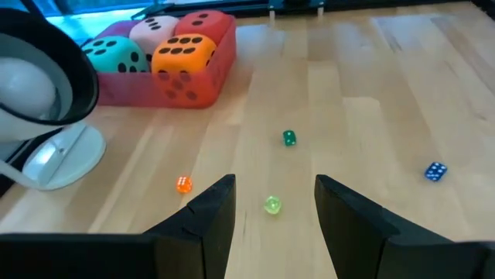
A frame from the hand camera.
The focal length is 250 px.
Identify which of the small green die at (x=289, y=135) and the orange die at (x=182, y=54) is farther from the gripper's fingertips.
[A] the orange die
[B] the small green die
[A]
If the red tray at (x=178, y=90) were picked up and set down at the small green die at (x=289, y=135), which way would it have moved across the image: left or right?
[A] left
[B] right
[B]
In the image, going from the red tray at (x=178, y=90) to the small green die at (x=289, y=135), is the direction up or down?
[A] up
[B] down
[B]
